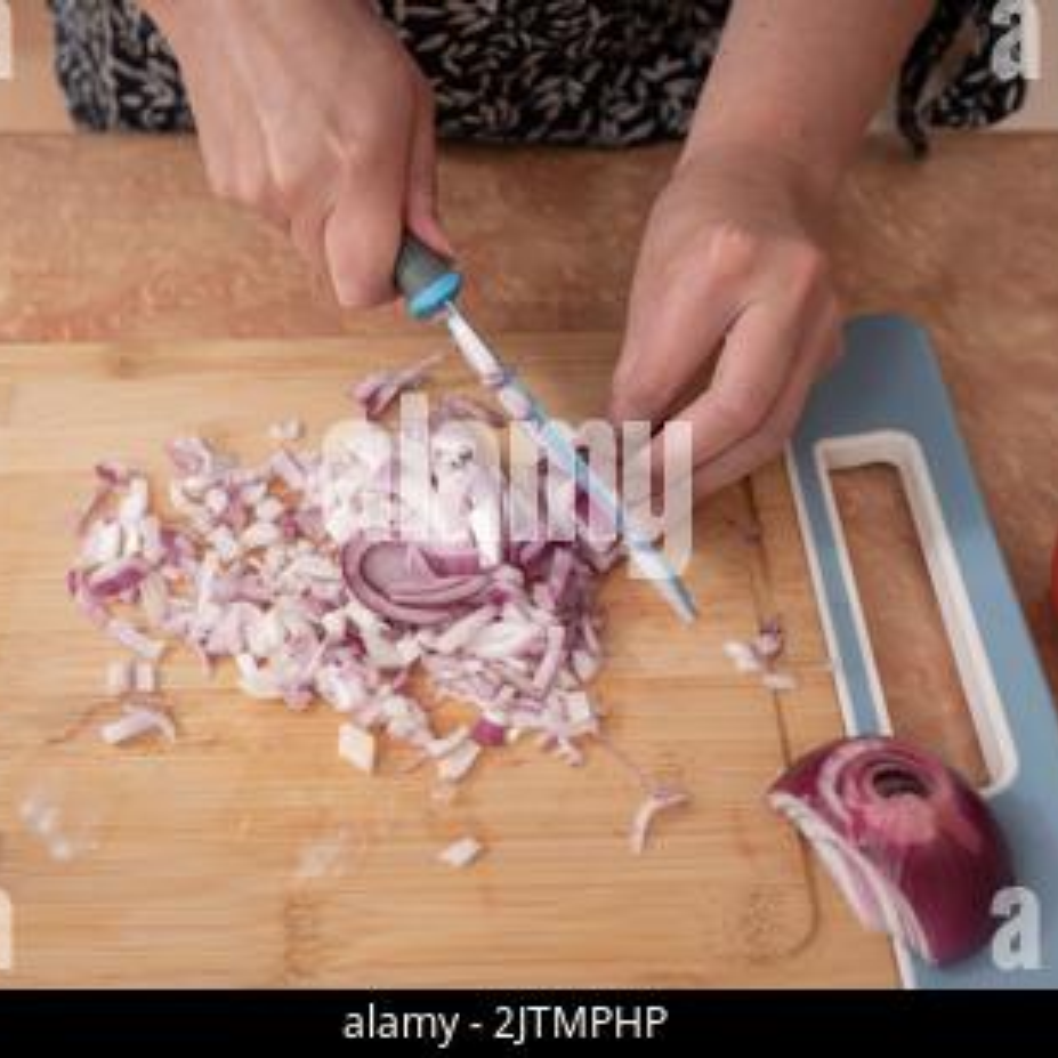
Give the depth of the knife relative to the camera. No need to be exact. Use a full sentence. The estimated depth of the knife from the camera is 30 inches.
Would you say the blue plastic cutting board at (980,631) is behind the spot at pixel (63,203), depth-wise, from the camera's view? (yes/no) No
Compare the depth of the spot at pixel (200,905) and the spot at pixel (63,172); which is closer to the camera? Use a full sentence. The nearer to the camera, of the spot at pixel (200,905) and the spot at pixel (63,172), is the spot at pixel (200,905).
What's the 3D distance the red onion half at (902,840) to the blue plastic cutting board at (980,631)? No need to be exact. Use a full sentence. In the real scene, the red onion half at (902,840) and the blue plastic cutting board at (980,631) are separated by 4 inches, point to point.
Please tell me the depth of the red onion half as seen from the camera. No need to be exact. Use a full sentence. Measured from the camera, the red onion half is 27 inches away.
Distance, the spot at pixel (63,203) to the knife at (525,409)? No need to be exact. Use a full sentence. The distance of the spot at pixel (63,203) from the knife at (525,409) is about 10 inches.
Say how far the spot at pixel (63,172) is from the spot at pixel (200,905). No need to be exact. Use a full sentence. The distance of the spot at pixel (63,172) from the spot at pixel (200,905) is about 14 inches.
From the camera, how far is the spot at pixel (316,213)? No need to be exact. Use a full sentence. The distance from the camera to the spot at pixel (316,213) is 30 inches.
